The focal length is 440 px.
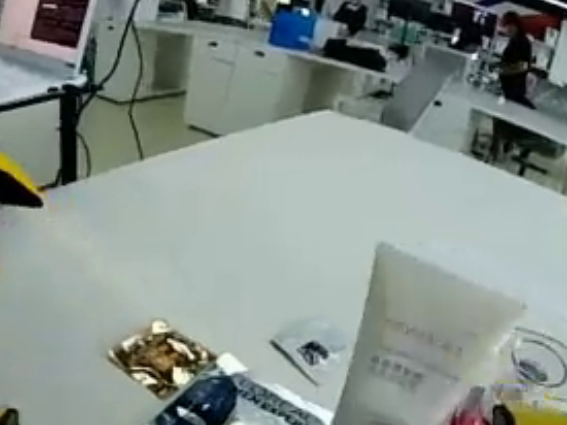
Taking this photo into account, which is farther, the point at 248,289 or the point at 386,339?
the point at 248,289

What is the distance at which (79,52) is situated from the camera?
55.1 centimetres

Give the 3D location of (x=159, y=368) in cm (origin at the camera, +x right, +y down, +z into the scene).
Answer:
(-9.5, 12.1, 31.4)

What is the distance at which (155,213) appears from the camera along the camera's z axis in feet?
1.747

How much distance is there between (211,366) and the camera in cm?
32.9

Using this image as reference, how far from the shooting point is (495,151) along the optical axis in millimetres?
3165

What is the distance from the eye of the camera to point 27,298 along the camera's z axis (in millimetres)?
348

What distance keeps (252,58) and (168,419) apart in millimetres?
2678

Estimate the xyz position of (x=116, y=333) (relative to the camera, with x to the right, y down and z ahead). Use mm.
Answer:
(-139, 101, 338)

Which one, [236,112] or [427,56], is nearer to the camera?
[236,112]

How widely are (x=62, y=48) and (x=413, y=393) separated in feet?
2.122

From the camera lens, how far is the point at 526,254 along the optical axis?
24.16 inches

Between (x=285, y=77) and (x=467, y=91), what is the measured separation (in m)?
1.197

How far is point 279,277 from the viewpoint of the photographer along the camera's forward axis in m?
0.459

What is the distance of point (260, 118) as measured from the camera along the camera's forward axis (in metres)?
2.809

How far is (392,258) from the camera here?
0.156m

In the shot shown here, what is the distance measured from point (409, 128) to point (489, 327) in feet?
6.343

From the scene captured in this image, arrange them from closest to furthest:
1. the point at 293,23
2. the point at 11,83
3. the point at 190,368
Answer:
1. the point at 190,368
2. the point at 11,83
3. the point at 293,23

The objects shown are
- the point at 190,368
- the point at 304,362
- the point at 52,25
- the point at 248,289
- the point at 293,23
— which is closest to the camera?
the point at 190,368

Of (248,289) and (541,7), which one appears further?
(541,7)

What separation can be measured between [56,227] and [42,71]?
29.0 centimetres

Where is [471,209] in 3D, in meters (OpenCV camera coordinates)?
(0.340, -0.007, 0.742)

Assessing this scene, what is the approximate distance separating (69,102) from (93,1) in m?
0.267
